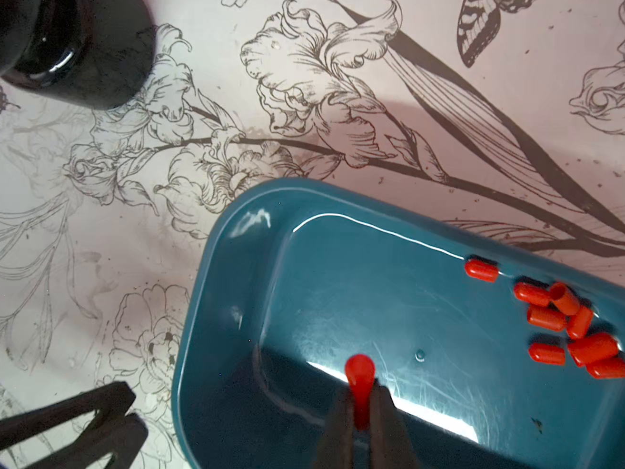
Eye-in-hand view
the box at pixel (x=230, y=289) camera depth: 20 cm
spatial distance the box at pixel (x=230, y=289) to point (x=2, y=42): 16 cm
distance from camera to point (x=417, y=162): 19 cm
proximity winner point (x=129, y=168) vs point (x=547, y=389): point (x=547, y=389)
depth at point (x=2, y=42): 18 cm
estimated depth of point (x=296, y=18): 21 cm
